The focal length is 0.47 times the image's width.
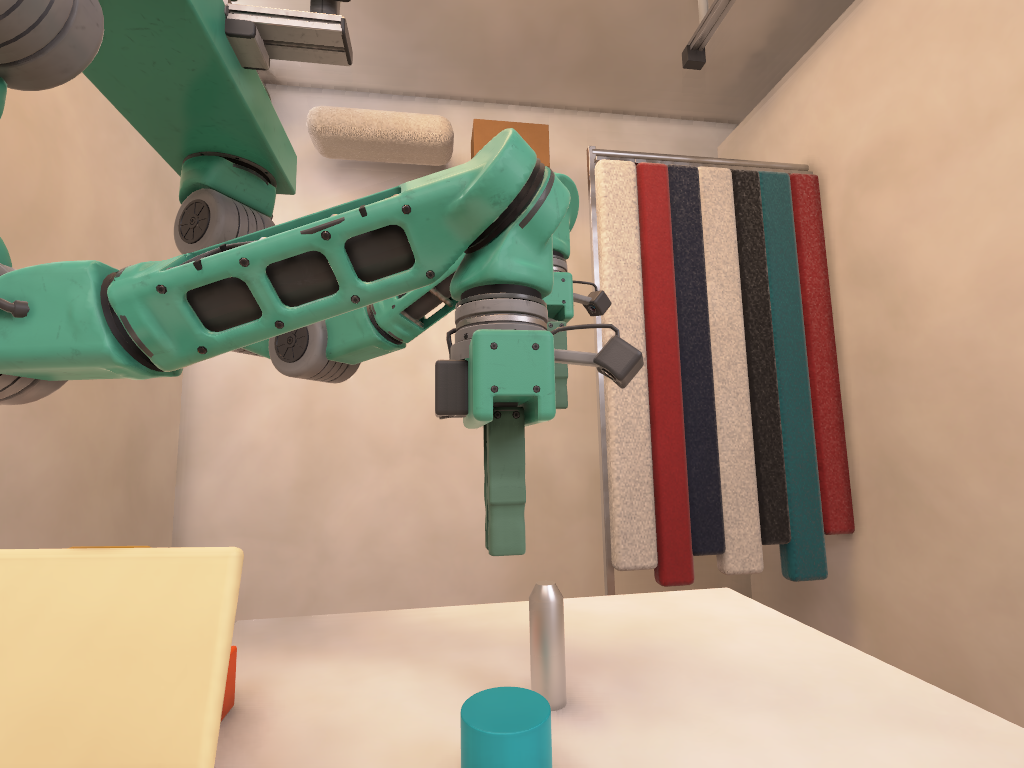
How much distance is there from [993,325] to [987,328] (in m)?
0.01

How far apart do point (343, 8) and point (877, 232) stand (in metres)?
1.89

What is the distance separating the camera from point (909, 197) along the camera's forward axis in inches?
52.72

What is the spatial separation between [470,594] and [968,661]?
4.838ft

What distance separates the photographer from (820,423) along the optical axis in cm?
154.2

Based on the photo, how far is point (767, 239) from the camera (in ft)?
5.25

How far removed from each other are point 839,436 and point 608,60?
165.7cm

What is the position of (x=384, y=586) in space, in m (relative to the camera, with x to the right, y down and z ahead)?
(-0.488, 0.775, 1.897)

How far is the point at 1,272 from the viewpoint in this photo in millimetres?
331

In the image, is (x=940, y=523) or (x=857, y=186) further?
(x=857, y=186)

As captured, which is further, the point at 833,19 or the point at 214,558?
the point at 833,19

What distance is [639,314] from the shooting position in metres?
1.50

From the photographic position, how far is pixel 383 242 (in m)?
0.33

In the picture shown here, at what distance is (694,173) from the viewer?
1.59 m

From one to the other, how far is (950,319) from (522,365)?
4.758ft

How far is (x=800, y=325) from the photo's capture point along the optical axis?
1576 millimetres

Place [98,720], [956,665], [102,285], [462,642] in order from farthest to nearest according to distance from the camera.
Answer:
1. [956,665]
2. [462,642]
3. [102,285]
4. [98,720]

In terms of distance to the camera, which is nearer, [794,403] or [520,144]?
[520,144]

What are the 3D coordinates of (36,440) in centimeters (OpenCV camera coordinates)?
(-109.0, 13.0, 113.6)

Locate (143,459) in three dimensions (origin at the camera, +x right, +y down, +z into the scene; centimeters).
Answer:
(-115.4, 23.6, 155.1)

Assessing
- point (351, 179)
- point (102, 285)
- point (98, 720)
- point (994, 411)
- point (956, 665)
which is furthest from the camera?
point (351, 179)

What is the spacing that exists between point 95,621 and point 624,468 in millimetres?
1300

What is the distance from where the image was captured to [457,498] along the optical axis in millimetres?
1981
